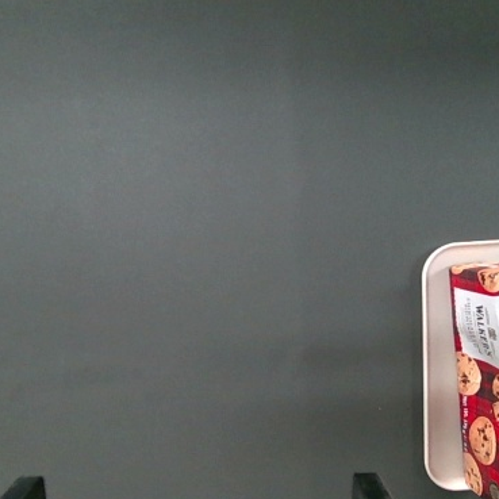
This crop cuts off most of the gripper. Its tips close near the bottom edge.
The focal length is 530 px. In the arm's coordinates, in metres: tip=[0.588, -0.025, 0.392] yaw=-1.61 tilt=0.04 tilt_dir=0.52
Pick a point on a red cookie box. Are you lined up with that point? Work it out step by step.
Red cookie box: at (495, 304)
Where the gripper would land: (229, 312)
Offset right in the picture: about 0.233 m
Offset up in the picture: about 0.015 m
Picture right, in the arm's axes = (cos(yaw), sin(yaw)) = (cos(-1.61), sin(-1.61)) = (-0.039, -0.999)
Picture up, in the arm's axes = (-sin(yaw), cos(yaw)) = (0.999, -0.039)
Move = offset right * picture right + offset up * picture up = 0.233 * (-0.039, -0.999) + 0.015 * (0.999, -0.039) = (0.006, -0.233) m
New position = tip + move = (0.588, -0.025) + (0.006, -0.233) = (0.594, -0.258) m
Distance to move = sqrt(0.006^2 + (-0.233)^2) = 0.233 m
Lined up (within 0.02 m)? 0.233 >= 0.02, so no
